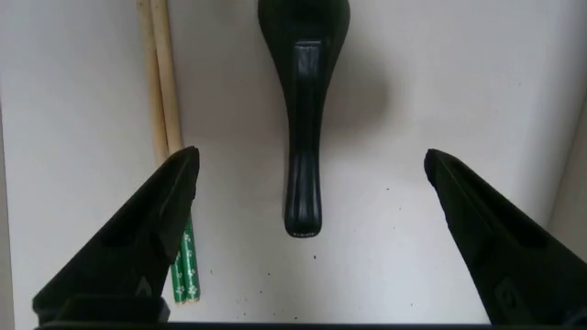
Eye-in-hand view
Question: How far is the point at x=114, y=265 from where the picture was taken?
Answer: Somewhere near 7.0cm.

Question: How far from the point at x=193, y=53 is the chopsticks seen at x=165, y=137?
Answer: Roughly 5.3cm.

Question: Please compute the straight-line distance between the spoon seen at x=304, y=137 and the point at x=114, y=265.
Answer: It comes to 11.0cm.

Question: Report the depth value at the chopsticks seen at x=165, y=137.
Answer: The chopsticks seen at x=165, y=137 sits about 18.2cm away.

